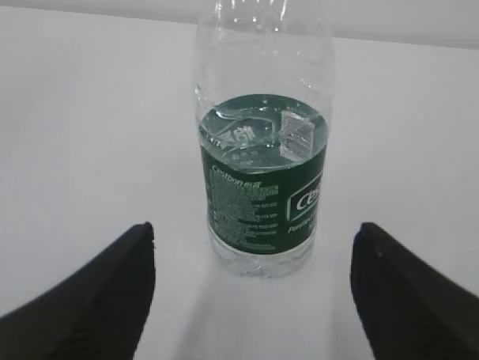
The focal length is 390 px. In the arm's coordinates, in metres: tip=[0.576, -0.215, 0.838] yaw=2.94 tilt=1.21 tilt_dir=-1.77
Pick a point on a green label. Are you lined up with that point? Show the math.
Green label: pixel (262, 214)
Where the gripper would land if it went straight down: (246, 340)
Gap right in the picture ≈ 0.007 m
Gap up in the picture ≈ 0.032 m
Picture right, in the arm's axes = (cos(yaw), sin(yaw)) = (cos(2.94), sin(2.94)) = (-0.980, 0.200)
Picture up, in the arm's axes = (-sin(yaw), cos(yaw)) = (-0.200, -0.980)
Move = gap right · picture right + gap up · picture up = 0.007 · (-0.980, 0.200) + 0.032 · (-0.200, -0.980) = (-0.013, -0.030) m
New position = tip + move = (0.576, -0.215) + (-0.013, -0.030) = (0.563, -0.245) m
Distance to move = √((-0.013)² + (-0.030)²) = 0.033 m
Lined up (within 0.02 m)? 0.033 ≥ 0.02, so no
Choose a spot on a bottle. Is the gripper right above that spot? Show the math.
Bottle: pixel (264, 61)
Where the gripper would land if it went straight down: (246, 340)
Gap right in the picture ≈ 0.021 m
Gap up in the picture ≈ 0.278 m
Picture right, in the arm's axes = (cos(yaw), sin(yaw)) = (cos(2.94), sin(2.94)) = (-0.980, 0.200)
Picture up, in the arm's axes = (-sin(yaw), cos(yaw)) = (-0.200, -0.980)
Move = gap right · picture right + gap up · picture up = 0.021 · (-0.980, 0.200) + 0.278 · (-0.200, -0.980) = (-0.076, -0.268) m
New position = tip + move = (0.576, -0.215) + (-0.076, -0.268) = (0.500, -0.483) m
Distance to move = √((-0.076)² + (-0.268)²) = 0.279 m
Lined up (within 0.02 m)? 0.279 ≥ 0.02, so no
